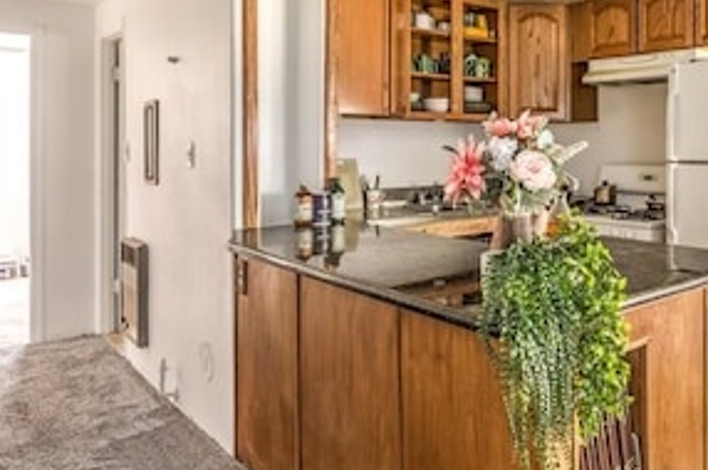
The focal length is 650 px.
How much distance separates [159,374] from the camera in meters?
3.95

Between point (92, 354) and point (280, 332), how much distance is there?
99.4 inches

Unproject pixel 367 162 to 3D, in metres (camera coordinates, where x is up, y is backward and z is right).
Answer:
(0.47, -4.16, 0.12)

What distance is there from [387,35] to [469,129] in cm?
120

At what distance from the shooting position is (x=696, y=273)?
1.74m

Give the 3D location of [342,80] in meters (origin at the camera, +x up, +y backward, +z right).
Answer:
(0.80, -3.37, -0.03)

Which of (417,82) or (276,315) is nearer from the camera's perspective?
(276,315)

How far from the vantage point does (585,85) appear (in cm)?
409

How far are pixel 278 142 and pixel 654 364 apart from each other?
7.25ft

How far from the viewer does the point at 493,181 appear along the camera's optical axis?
1.62m

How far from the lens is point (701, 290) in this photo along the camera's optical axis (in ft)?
5.70

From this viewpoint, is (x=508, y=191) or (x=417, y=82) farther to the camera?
(x=417, y=82)

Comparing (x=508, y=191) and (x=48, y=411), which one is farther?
(x=48, y=411)

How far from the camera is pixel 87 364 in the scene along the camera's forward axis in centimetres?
455

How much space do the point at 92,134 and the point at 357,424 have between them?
140 inches

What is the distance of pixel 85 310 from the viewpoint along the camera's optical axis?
5.15 m

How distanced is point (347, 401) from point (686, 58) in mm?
2616

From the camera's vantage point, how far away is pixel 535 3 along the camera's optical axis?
156 inches

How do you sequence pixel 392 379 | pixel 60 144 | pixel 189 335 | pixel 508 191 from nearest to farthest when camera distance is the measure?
pixel 508 191, pixel 392 379, pixel 189 335, pixel 60 144

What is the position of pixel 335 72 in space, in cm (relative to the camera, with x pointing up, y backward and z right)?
(81, -327, -7)

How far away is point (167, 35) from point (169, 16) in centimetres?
10

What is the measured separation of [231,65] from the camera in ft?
9.59

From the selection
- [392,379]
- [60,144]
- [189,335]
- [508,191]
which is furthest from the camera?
[60,144]
